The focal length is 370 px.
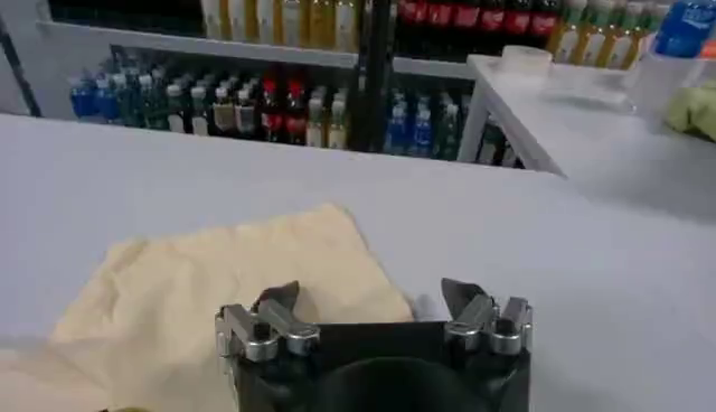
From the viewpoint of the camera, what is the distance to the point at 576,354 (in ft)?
0.686

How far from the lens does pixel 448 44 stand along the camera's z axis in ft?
3.420

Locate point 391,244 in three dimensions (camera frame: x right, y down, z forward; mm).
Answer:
(21, 23, 272)

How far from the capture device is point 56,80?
3.629 feet

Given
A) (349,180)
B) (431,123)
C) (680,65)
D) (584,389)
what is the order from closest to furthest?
(584,389)
(349,180)
(680,65)
(431,123)

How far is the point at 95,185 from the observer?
0.297 m

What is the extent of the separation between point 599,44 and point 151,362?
123.8 cm

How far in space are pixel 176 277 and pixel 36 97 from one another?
1.242m

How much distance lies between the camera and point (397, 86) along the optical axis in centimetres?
121.9

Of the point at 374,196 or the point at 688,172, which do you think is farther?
the point at 688,172

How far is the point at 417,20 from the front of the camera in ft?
3.263

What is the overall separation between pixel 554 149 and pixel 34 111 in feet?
4.347

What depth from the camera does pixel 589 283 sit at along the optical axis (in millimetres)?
259

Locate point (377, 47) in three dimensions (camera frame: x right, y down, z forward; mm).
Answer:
(38, -416, 932)

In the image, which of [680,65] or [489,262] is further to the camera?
[680,65]

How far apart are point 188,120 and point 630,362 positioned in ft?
4.051

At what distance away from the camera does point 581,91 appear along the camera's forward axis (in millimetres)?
703

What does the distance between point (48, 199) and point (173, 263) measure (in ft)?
0.426

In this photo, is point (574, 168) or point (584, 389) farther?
point (574, 168)

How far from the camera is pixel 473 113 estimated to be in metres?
0.912

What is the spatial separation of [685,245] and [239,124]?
109.8 cm

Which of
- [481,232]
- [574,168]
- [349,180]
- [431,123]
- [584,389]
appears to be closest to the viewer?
[584,389]

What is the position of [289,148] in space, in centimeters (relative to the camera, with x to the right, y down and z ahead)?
(-7.5, -6.6, 37.7)
